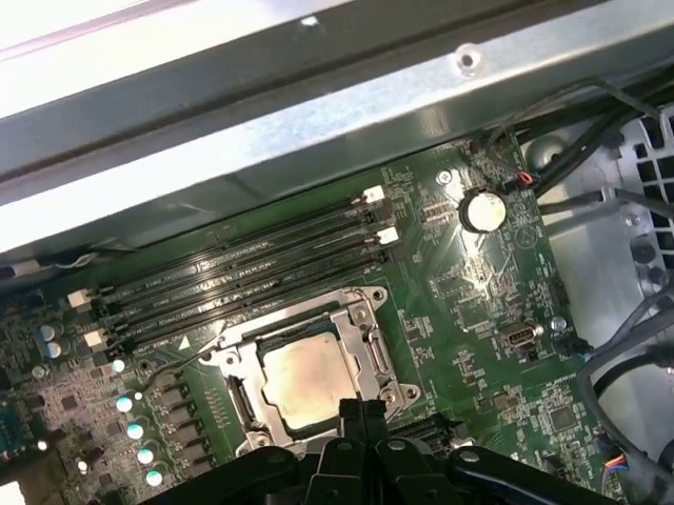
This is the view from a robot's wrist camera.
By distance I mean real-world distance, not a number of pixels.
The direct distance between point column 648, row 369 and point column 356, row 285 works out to 18.3 cm.
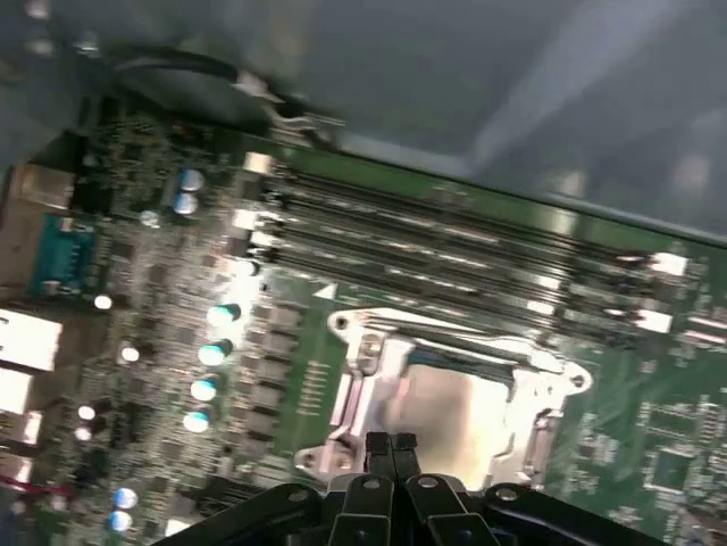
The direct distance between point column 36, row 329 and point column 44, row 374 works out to 1.9 cm.
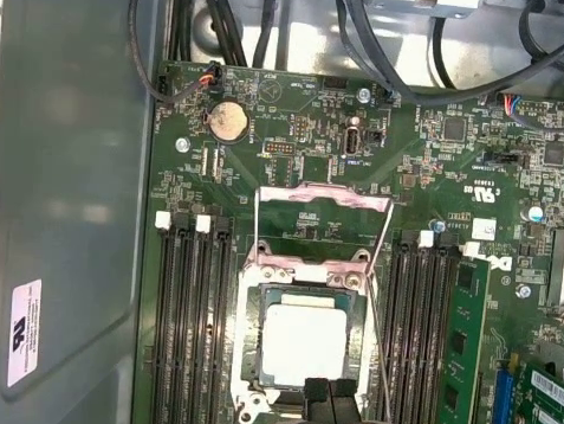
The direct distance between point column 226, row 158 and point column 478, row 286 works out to 14.6 cm.
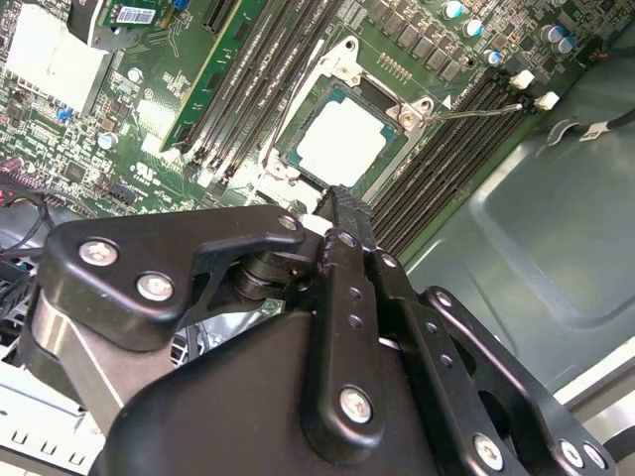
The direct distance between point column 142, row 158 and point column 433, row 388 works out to 23.2 cm.
